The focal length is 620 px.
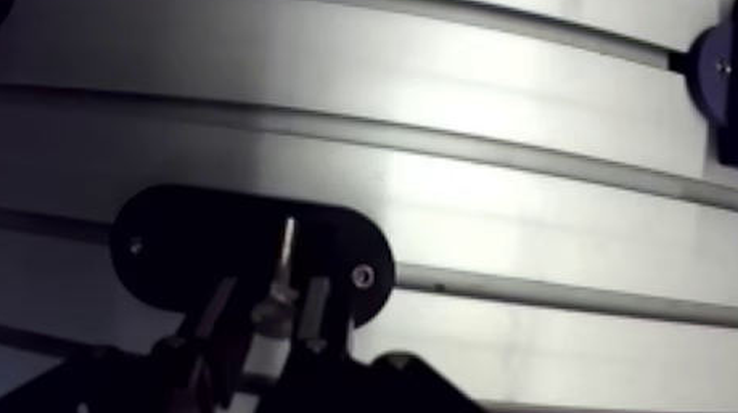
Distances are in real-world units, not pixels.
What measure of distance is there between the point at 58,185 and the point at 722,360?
0.286 m

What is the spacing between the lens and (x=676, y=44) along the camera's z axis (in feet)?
0.713

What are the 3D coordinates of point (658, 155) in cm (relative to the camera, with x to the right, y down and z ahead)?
(11.3, -2.1, 22.2)

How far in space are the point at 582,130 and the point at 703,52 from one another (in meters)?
0.060

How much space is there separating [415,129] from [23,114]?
6.09 inches

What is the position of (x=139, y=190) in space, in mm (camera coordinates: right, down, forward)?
(-86, -7, 220)

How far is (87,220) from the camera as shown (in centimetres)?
22.4

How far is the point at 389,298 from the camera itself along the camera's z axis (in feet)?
0.707

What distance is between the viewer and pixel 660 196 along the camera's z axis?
0.734 ft

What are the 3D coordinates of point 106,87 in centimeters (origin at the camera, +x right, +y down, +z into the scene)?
(-9.9, -4.6, 21.5)

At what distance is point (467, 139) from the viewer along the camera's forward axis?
0.744ft

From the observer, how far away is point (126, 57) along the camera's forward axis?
0.214 metres

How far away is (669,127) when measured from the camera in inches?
8.70

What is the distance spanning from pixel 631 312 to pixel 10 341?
0.262m

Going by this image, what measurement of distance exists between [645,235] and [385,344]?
11.0 centimetres

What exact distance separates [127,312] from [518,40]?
0.590ft

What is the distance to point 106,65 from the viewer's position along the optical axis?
0.214m

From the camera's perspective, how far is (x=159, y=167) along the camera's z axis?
0.219 metres
